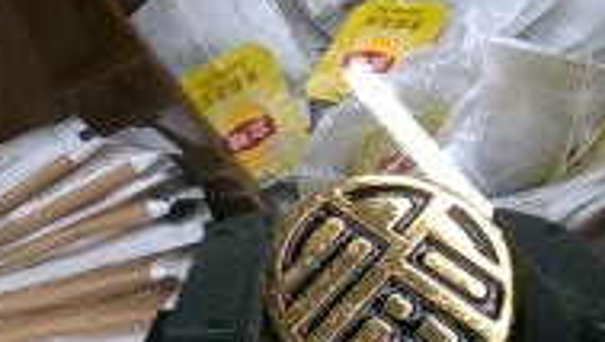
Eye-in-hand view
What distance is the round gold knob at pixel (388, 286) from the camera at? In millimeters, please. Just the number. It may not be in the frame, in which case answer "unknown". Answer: 89
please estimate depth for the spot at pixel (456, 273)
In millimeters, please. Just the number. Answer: 90
